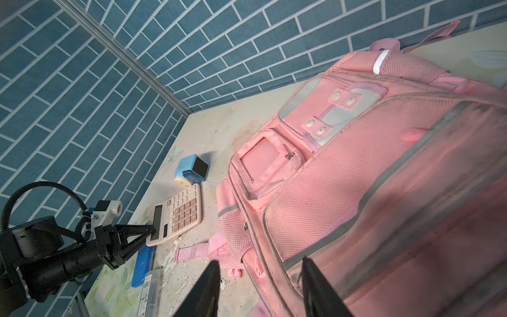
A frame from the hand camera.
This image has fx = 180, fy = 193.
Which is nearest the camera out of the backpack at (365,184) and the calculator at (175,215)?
The backpack.

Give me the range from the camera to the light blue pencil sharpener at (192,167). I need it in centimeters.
Roughly 46.9 centimeters.

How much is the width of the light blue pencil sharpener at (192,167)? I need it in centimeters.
Roughly 8.2 centimeters.

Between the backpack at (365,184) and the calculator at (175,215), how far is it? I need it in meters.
Roughly 0.444 meters.

